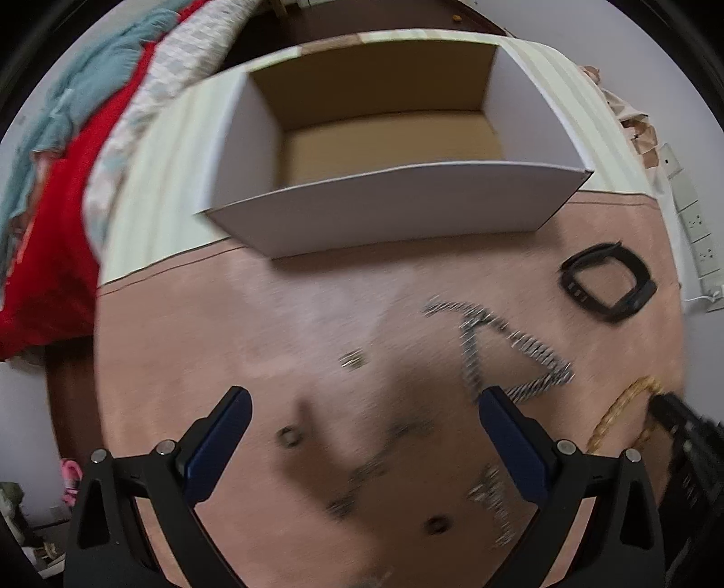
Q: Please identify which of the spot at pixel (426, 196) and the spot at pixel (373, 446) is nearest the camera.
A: the spot at pixel (426, 196)
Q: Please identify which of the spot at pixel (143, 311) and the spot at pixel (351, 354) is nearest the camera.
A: the spot at pixel (351, 354)
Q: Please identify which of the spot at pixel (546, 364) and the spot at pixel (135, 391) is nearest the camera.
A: the spot at pixel (546, 364)
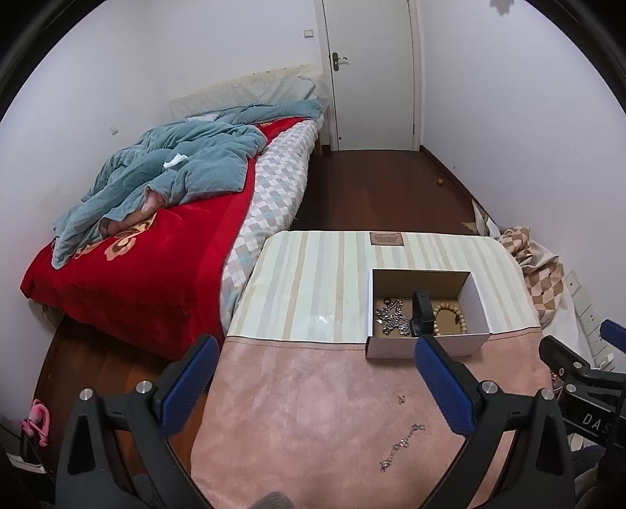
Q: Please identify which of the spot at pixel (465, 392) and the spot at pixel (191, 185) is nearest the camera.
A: the spot at pixel (465, 392)
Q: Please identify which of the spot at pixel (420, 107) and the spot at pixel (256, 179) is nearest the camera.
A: the spot at pixel (256, 179)
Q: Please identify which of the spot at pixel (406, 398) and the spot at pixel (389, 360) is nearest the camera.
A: the spot at pixel (406, 398)
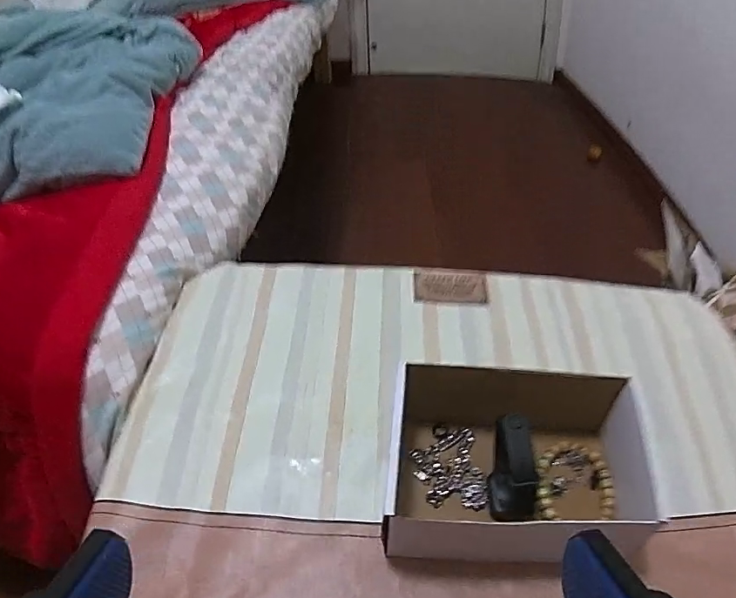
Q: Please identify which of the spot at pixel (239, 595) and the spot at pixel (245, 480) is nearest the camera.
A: the spot at pixel (239, 595)
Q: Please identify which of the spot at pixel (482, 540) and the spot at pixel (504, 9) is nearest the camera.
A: the spot at pixel (482, 540)
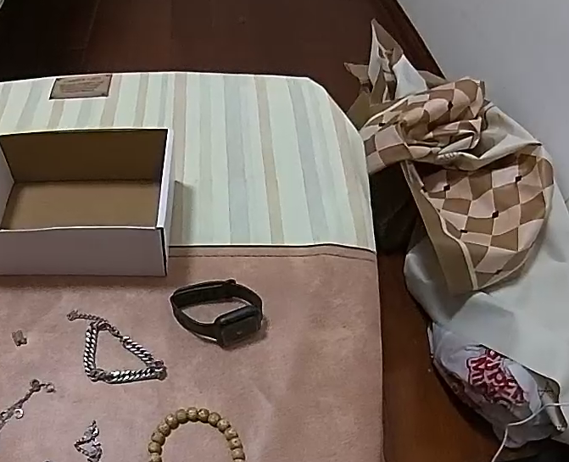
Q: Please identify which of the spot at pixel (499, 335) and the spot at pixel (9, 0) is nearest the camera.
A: the spot at pixel (499, 335)
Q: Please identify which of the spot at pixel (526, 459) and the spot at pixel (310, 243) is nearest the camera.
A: the spot at pixel (310, 243)
